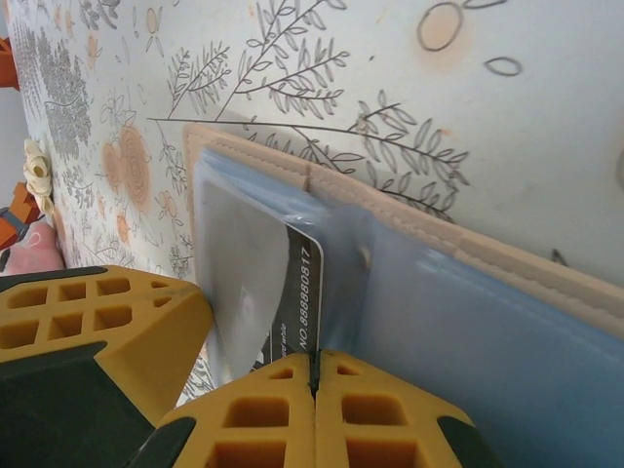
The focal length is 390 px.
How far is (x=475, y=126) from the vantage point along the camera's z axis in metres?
0.068

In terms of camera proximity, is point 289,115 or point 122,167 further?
point 122,167

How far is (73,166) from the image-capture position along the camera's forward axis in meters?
0.317

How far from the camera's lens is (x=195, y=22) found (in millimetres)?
131

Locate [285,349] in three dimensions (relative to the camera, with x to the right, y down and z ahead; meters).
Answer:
(-0.007, 0.029, 0.095)

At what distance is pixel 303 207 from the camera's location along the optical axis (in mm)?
85

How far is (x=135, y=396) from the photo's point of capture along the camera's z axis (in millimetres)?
107

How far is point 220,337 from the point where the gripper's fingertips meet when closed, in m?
0.049

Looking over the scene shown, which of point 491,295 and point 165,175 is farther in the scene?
point 165,175

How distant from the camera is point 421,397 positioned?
0.226ft

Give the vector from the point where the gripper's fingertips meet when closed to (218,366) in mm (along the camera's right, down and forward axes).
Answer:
(-34, 14, 44)

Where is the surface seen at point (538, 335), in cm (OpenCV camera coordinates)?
(3.6, 1.6, 6.1)

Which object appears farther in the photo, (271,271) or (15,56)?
(15,56)

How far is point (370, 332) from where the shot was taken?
86mm

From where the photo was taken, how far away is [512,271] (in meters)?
0.065

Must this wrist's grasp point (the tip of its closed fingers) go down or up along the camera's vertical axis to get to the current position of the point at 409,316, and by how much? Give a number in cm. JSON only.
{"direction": "up", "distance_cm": 1.7}

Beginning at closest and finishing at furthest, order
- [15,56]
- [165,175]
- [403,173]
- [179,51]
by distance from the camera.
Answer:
[403,173], [179,51], [165,175], [15,56]

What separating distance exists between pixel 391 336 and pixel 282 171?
5.4 cm

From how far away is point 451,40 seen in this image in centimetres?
6.8

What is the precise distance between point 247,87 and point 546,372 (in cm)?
10.4

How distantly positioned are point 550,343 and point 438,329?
0.062 feet

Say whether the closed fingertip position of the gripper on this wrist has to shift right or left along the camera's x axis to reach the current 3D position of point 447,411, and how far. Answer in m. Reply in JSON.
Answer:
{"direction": "right", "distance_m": 0.022}

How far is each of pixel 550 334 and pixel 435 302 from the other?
19 millimetres

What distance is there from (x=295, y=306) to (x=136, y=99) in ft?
0.495

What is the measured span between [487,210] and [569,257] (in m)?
0.015

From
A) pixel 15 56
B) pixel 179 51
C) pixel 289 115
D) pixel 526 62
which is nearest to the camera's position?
pixel 526 62

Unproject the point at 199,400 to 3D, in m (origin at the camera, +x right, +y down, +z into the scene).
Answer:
(-0.021, 0.030, 0.069)
